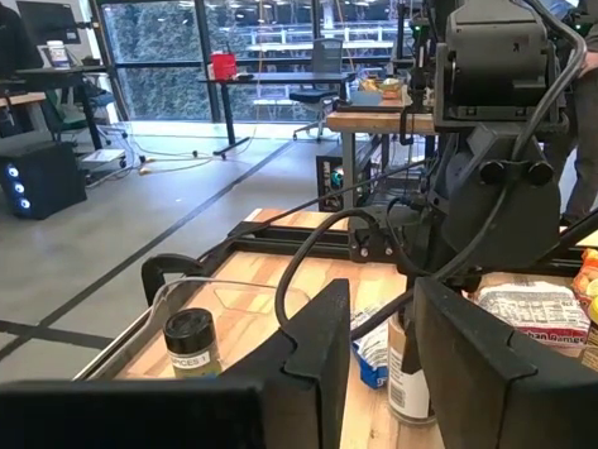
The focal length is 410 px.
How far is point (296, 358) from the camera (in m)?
0.064
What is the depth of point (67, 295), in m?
2.159
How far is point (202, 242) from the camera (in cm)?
267.0
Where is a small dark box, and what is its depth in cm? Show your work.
Location: (37, 171)
Endpoints: (28, 147), (54, 213)
Size in the image = sqrt((54 - 28)^2 + (213 - 147)^2) = 71 px
True size: about 52.3 cm
Distance = focal length * true size / size in the image = 410 * 52.3 / 71 = 302.0 cm
